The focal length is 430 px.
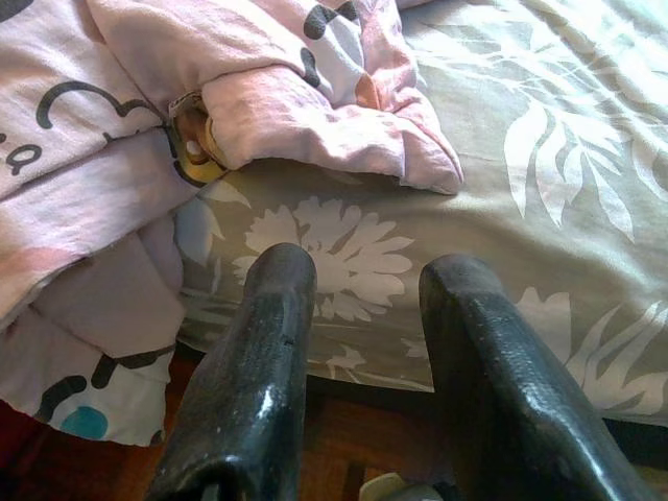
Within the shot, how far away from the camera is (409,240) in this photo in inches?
9.86

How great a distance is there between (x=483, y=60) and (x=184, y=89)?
202mm

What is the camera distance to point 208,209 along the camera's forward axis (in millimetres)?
267

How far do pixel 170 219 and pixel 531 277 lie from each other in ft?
0.708

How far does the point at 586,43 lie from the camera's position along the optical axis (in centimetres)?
30.0

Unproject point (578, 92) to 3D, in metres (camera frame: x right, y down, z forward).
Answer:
(0.163, -0.104, 0.279)

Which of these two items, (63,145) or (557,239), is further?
(557,239)

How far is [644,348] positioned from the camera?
0.237 metres

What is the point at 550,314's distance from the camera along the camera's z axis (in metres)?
0.245

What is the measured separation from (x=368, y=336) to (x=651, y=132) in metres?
0.225

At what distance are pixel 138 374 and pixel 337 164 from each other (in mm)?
188

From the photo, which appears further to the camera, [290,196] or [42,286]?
[290,196]

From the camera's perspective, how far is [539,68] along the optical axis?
28.9 cm

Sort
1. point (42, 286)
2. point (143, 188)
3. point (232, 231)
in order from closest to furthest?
point (42, 286) → point (143, 188) → point (232, 231)

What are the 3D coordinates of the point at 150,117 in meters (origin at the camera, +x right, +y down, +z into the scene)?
(-0.098, -0.071, 0.228)

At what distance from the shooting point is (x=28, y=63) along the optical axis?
196 millimetres

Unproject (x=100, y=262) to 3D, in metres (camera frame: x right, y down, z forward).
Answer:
(-0.122, 0.007, 0.223)

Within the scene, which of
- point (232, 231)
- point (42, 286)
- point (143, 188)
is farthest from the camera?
point (232, 231)

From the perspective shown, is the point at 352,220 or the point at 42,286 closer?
the point at 42,286

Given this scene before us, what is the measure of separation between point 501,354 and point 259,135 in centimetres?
16.1

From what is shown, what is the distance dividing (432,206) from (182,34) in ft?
0.515

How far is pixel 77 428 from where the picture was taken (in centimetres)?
25.1

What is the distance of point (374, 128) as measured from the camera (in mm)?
220
